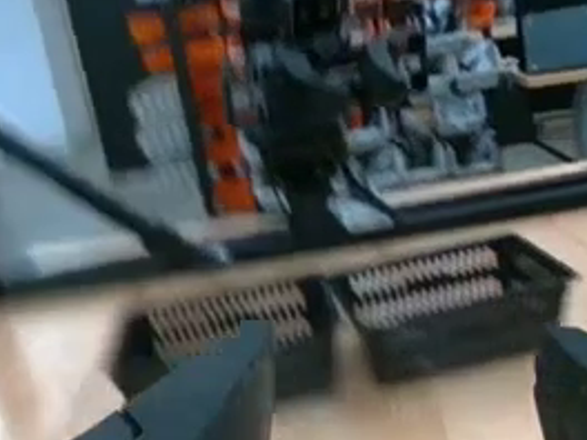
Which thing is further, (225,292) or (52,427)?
(225,292)

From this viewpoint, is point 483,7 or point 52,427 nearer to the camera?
point 52,427

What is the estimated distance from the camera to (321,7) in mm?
582

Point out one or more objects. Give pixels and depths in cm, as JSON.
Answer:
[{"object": "tray", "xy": [445, 334], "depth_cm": 45.1}]

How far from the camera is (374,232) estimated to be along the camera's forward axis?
73.5 centimetres

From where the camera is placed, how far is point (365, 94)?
21.82 inches

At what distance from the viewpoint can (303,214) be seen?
74.6cm

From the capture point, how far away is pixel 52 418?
50.4cm

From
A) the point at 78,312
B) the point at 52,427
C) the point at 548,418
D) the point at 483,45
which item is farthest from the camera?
the point at 483,45

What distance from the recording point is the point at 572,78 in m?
2.112

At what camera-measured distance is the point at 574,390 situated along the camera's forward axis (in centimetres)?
8.8

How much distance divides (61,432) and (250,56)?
30.5 centimetres

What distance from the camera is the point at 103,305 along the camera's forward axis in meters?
0.696

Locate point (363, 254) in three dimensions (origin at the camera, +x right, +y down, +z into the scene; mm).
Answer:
(71, 35, 717)

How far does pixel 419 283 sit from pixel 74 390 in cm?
27.0

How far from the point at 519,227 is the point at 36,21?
462.2 centimetres

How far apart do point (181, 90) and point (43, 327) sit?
87.99 inches

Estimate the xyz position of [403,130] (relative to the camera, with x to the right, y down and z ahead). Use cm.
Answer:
(36.6, -29.7, 235.3)
